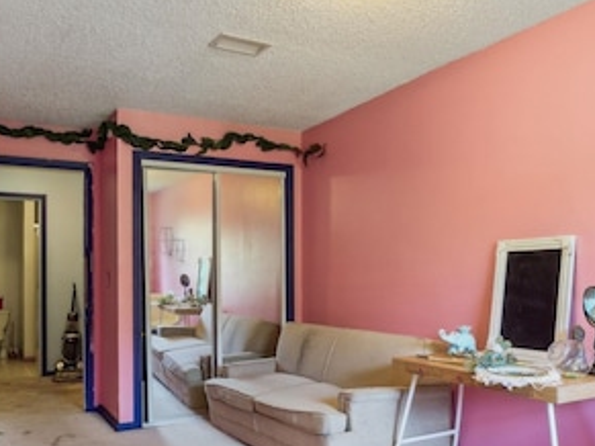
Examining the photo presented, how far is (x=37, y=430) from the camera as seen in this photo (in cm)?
471

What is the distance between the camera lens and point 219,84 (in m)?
4.35

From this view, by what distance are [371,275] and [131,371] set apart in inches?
81.3

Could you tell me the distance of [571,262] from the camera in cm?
306

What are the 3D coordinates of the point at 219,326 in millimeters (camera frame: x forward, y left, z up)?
(5346, 694, -941)

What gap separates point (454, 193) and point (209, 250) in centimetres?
240

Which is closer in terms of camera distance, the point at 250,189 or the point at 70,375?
the point at 250,189

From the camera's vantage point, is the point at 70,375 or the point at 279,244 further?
the point at 70,375

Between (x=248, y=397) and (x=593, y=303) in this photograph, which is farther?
(x=248, y=397)

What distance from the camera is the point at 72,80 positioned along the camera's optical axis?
13.7 ft

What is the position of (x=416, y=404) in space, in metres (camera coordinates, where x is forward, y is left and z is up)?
(3.59, -0.72, -1.11)

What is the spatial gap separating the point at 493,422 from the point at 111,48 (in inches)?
124

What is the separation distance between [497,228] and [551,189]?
39cm

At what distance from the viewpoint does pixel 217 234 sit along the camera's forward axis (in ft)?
17.5

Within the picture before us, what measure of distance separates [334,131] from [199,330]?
215 centimetres

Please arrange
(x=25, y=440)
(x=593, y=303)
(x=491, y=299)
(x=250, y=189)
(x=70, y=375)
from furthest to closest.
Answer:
(x=70, y=375), (x=250, y=189), (x=25, y=440), (x=491, y=299), (x=593, y=303)

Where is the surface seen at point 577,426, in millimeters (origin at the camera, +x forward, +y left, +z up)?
(2971, -1427, -1042)

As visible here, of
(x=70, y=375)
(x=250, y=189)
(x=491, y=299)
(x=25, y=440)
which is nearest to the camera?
(x=491, y=299)

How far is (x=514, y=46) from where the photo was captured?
3520 millimetres

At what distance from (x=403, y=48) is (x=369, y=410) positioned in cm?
215

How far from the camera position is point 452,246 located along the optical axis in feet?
12.6

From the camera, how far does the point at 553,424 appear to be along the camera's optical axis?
2523 mm

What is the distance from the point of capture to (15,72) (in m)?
4.01
